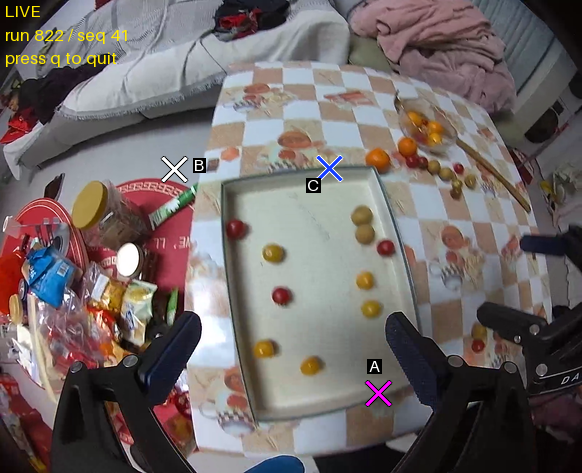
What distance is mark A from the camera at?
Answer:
0.210 m.
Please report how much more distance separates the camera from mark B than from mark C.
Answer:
0.665 m.
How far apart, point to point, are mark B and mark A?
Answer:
1.147 m.
